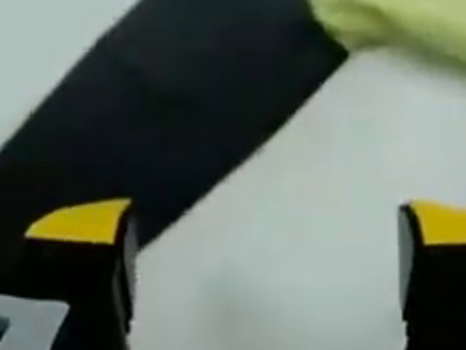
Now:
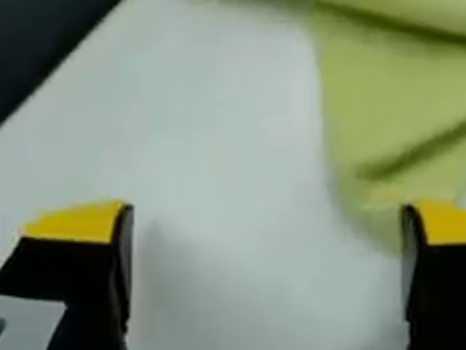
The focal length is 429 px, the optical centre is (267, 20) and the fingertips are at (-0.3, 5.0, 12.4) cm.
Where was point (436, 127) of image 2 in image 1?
out of view
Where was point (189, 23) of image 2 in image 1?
[405, 91]
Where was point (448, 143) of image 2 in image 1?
out of view
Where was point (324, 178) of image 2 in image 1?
out of view
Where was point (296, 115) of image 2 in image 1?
out of view
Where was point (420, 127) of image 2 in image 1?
out of view
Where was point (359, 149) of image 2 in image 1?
out of view
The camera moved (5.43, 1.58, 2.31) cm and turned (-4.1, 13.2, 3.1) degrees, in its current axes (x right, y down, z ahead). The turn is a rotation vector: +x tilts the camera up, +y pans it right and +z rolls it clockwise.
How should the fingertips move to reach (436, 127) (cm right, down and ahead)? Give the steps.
Same point in image 1: out of view, so can't triangulate
Depth ≈ 14.6 cm
Right of the camera ≈ 6.2 cm
Down from the camera ≈ 4.0 cm
From the fingertips = (right, down, depth) − fingertips = (6.2, 4.0, 14.6) − (-0.3, 5.0, 12.4) = (6.5, -1.0, 2.2) cm
Would the fingertips close on that exact spot? no
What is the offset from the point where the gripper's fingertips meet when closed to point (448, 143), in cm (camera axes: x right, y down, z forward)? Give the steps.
Same point in image 1: out of view, so can't triangulate
Depth ≈ 14.2 cm
Right of the camera ≈ 6.6 cm
Down from the camera ≈ 4.5 cm
From the fingertips = (right, down, depth) − fingertips = (6.6, 4.5, 14.2) − (-0.3, 5.0, 12.4) = (6.9, -0.5, 1.8) cm
Would the fingertips close on that exact spot? no
